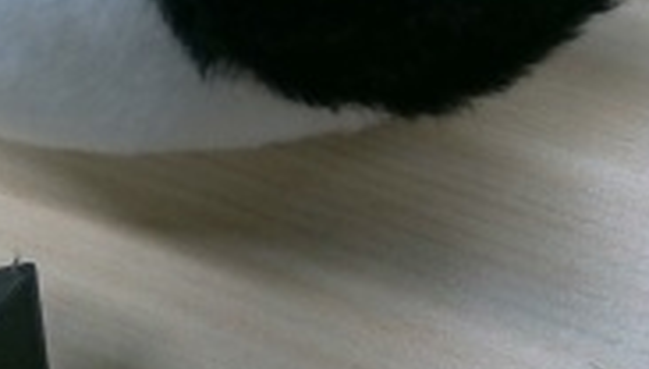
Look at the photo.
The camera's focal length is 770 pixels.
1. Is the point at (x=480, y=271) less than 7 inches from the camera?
yes
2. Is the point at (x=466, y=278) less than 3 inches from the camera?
no
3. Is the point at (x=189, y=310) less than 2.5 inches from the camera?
no
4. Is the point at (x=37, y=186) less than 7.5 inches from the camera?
yes
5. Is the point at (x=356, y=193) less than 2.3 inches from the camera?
no
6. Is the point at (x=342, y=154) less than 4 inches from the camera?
no
